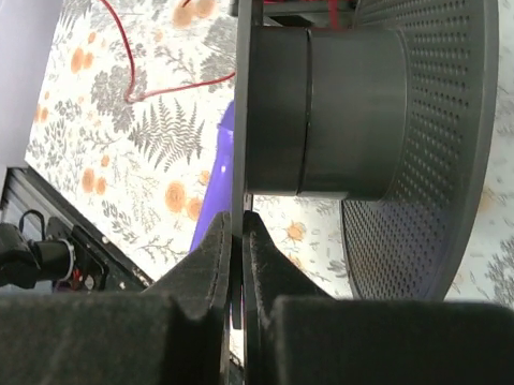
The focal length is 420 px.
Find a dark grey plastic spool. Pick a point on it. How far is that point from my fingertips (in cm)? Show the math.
Where the fingertips would meet: pixel (238, 221), depth ≈ 14.9 cm
Dark grey plastic spool: pixel (369, 116), depth ≈ 16.0 cm
Forward = object depth − fingertip depth = 16.0 − 14.9 = 1.1 cm
Right of the fingertips ≈ 5.0 cm
Down from the fingertips ≈ -3.8 cm
Total distance = √(forward² + right² + down²) = √(1.1² + 5.0² + (-3.8)²) = 6.4 cm
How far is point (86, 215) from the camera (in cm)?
66.5
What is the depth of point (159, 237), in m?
0.54
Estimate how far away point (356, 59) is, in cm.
16.4
